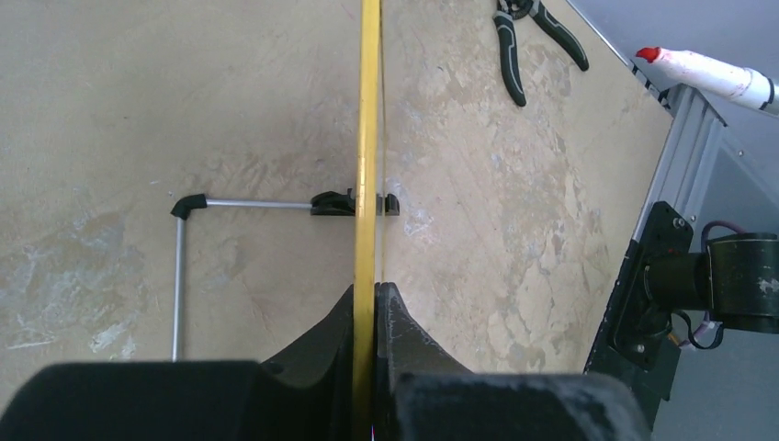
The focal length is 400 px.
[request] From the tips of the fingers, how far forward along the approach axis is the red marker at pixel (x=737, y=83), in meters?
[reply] The red marker at pixel (x=737, y=83) is 0.023 meters ahead.
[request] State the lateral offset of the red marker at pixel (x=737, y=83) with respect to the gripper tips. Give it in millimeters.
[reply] Should be 106 millimeters right.
